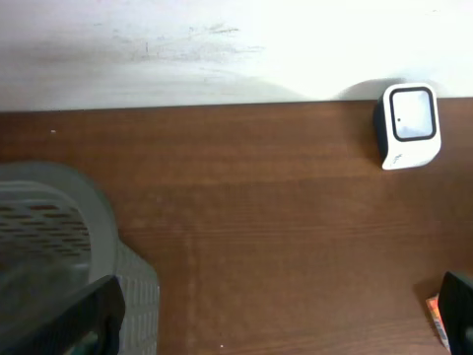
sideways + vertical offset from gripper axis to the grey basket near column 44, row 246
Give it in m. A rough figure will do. 0.30 left / 0.18 down
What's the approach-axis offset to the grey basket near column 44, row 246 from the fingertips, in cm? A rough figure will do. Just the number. 25
